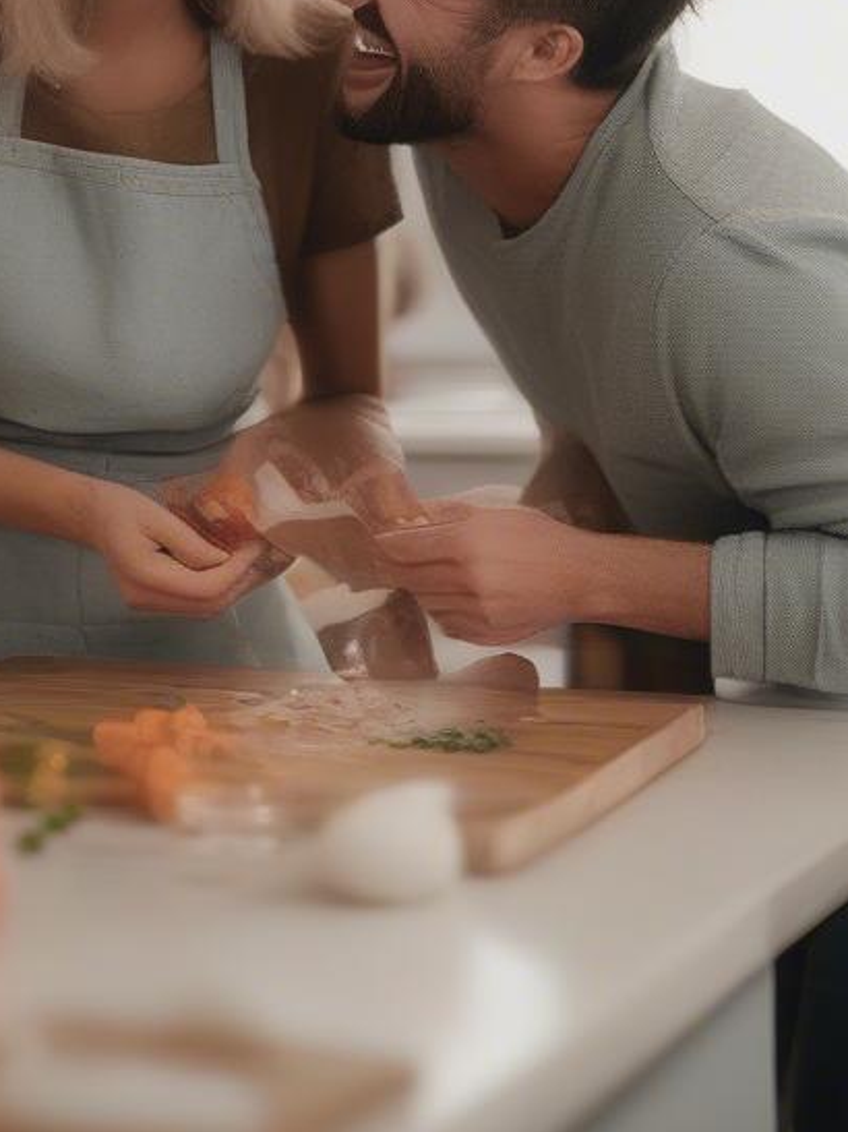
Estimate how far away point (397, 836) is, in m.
1.11
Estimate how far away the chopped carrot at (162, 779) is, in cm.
124.7
